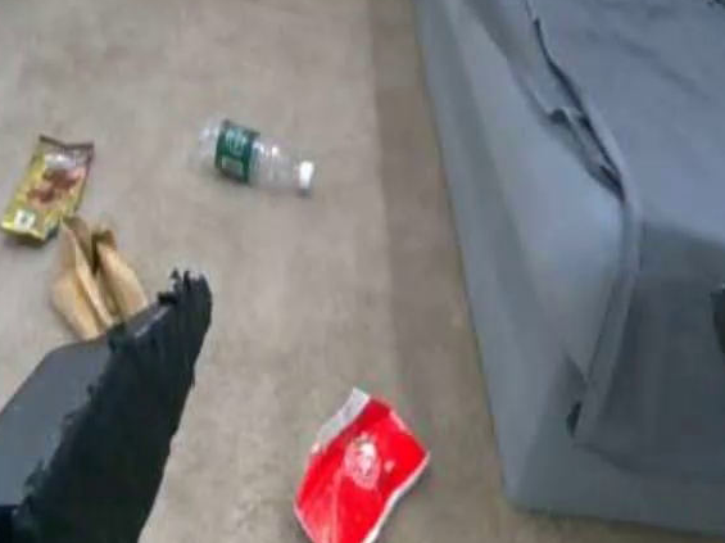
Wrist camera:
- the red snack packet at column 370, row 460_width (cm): 9
